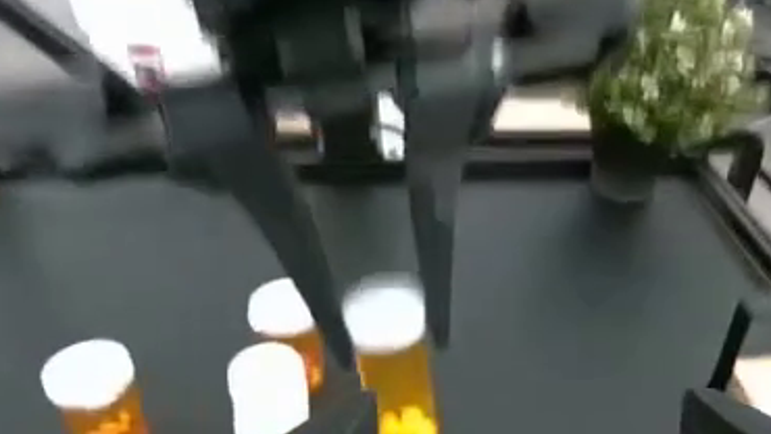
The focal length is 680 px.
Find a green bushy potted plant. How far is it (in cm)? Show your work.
Location: (672, 94)
Edges: (584, 85), (753, 63)
Span in the image = sqrt((753 - 584)^2 + (85 - 63)^2) = 170 px
True span ≈ 14.2 cm
Depth = focal length * true span / span in the image = 680 * 14.2 / 170 = 56.8 cm
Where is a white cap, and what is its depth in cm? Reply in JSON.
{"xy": [88, 372], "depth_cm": 37.2}
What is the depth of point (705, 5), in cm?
54.3
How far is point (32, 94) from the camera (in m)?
0.17
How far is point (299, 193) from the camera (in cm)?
19.6
